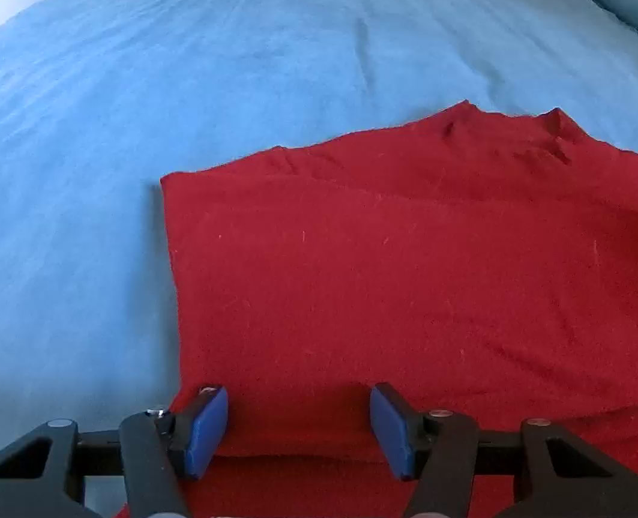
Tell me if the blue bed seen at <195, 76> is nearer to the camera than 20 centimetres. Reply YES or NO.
NO
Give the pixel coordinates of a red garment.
<454, 273>
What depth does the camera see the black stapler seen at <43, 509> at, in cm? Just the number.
no black stapler in view
